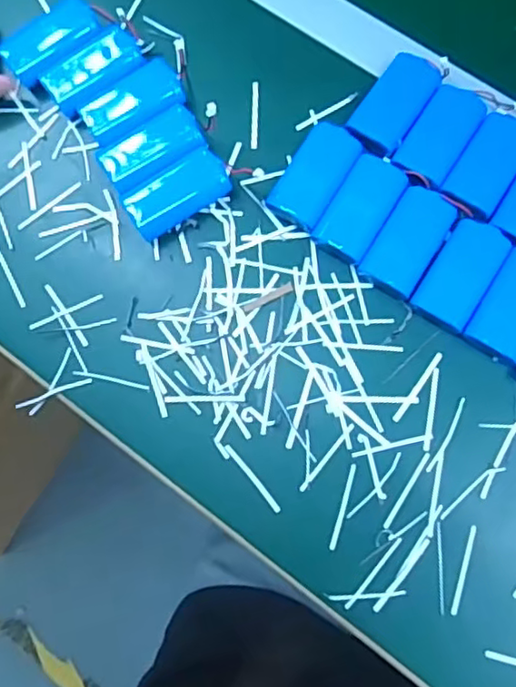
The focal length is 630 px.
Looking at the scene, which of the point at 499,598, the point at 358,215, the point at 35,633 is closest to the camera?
the point at 499,598

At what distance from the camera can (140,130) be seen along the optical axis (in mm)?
425

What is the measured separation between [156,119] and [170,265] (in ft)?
0.33

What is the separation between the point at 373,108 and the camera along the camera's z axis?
405 mm

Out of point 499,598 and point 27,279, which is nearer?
point 499,598

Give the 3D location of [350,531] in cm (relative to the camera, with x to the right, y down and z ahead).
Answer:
(5.6, 11.1, 37.5)

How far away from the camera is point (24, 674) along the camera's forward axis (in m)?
1.03

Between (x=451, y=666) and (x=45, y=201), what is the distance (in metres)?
0.39

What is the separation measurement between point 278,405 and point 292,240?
0.355ft

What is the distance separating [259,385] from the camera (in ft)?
1.30

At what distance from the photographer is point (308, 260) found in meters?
0.41

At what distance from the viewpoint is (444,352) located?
38.3 cm

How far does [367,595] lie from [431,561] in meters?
0.04

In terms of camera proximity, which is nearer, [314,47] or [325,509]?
[325,509]

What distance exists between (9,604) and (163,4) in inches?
38.81

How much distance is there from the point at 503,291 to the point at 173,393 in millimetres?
216

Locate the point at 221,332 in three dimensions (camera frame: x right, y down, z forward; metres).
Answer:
(-0.022, -0.008, 0.406)

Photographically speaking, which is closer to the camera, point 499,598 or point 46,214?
point 499,598

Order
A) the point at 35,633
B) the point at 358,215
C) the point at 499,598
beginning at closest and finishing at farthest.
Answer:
the point at 499,598 < the point at 358,215 < the point at 35,633

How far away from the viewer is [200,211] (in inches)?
16.49

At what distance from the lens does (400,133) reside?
0.40 m

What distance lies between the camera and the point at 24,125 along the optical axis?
1.478 feet

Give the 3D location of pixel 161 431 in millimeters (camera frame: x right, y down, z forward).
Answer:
(-59, 54, 401)
